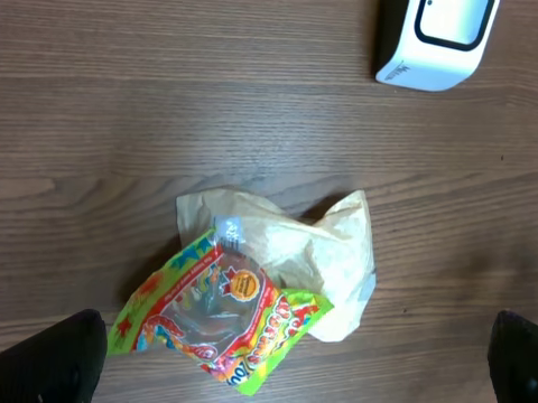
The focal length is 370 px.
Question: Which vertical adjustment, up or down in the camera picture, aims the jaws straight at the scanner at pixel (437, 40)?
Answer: Up.

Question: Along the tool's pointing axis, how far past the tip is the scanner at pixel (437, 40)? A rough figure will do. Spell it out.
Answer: Twenty-nine centimetres.

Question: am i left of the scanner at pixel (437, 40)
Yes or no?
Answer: Yes.

